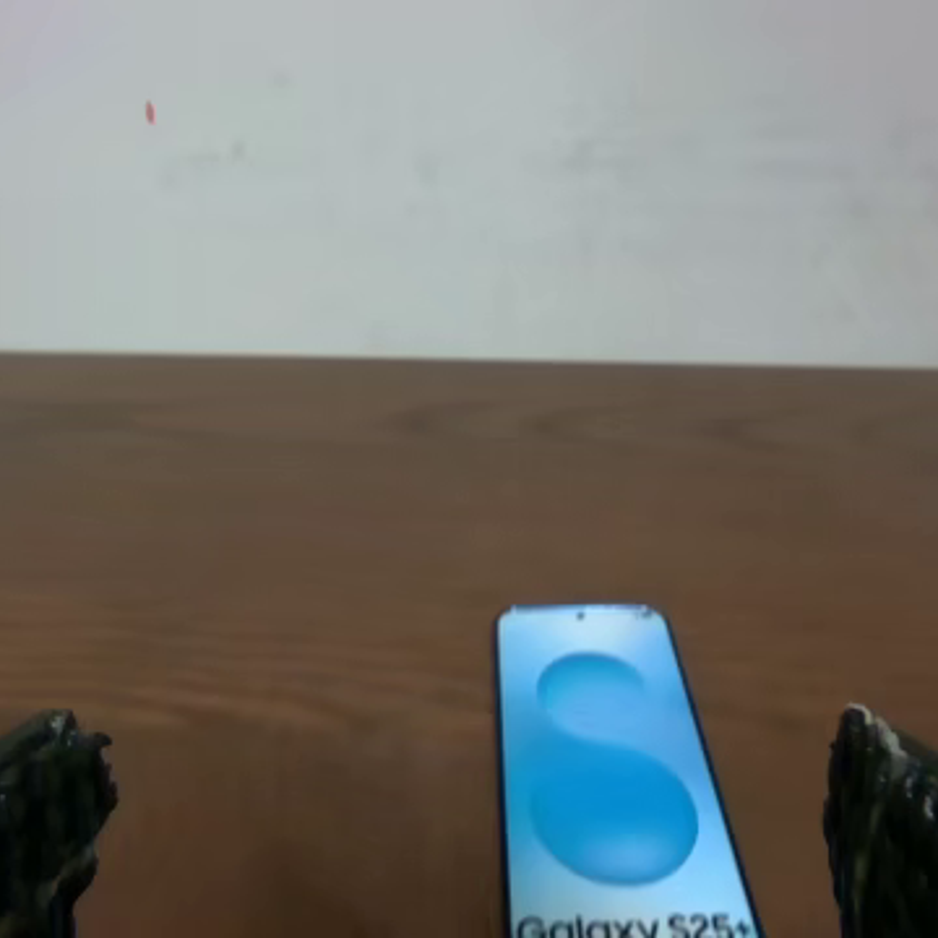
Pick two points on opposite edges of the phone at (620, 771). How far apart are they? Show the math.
Actual span: about 7.3 cm
Edges: (500, 776), (708, 769)
Span in the image = sqrt((708 - 500)^2 + (776 - 769)^2) = 208 px
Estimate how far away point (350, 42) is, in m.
0.521
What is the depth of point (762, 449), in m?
0.513
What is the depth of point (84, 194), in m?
0.565
